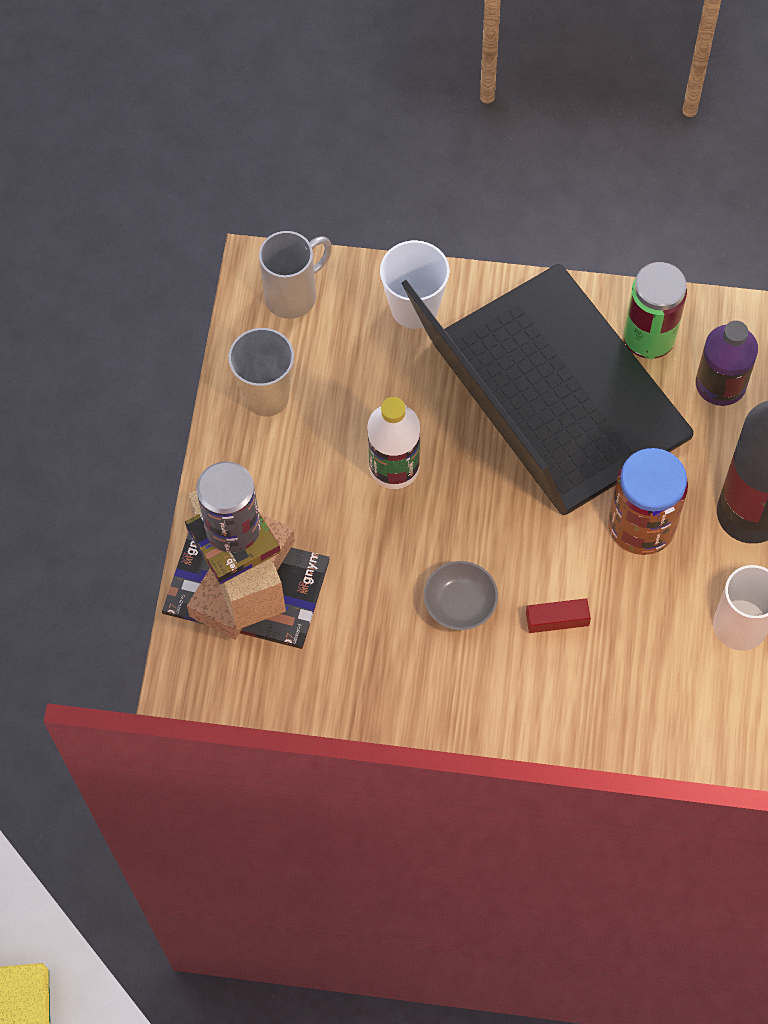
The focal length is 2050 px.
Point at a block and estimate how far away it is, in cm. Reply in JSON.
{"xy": [558, 615], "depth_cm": 255.8}
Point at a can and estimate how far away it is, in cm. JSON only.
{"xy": [228, 506], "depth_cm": 233.5}
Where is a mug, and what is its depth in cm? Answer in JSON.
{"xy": [290, 272], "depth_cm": 278.8}
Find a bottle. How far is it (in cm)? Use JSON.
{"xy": [394, 444], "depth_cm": 255.1}
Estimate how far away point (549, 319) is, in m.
2.749
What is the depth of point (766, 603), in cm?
255.2
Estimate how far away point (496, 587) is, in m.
2.579
